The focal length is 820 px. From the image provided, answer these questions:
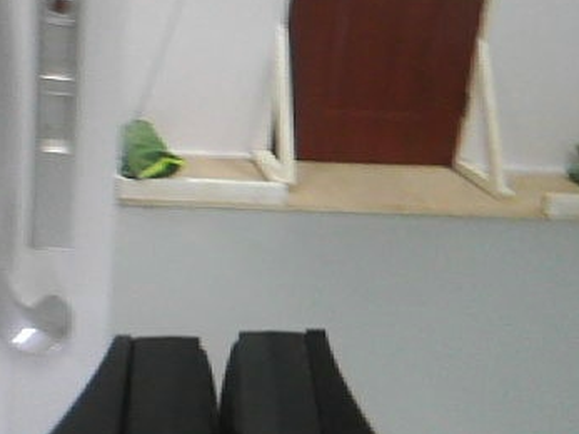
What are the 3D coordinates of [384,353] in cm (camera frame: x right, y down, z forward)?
(24.0, 34.5, 215.0)

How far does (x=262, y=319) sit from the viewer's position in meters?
2.198

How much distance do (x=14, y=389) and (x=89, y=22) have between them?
24.3 centimetres

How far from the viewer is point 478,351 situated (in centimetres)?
225.3

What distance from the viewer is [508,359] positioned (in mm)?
2230

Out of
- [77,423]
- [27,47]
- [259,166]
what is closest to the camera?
[77,423]

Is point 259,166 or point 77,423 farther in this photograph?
point 259,166

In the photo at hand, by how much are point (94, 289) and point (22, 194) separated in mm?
82

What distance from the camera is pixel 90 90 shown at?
1.546ft

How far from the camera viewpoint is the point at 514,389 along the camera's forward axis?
2.095 metres

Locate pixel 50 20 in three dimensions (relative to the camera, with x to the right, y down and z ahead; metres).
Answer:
(-0.133, -0.110, 0.448)

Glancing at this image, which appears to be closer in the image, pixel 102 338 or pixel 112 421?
pixel 112 421

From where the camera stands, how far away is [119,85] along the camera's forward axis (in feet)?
1.556

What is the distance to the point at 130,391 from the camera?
9.9 centimetres

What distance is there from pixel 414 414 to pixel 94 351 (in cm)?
147.3

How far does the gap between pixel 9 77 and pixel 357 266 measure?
7.449 feet

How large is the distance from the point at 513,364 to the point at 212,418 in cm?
222.4

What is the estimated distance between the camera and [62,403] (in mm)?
547

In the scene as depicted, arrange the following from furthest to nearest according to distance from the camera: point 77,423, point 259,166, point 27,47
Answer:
point 259,166 → point 27,47 → point 77,423

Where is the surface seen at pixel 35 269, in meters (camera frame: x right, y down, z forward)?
(-0.156, 0.033, 0.500)

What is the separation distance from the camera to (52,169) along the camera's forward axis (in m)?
0.478
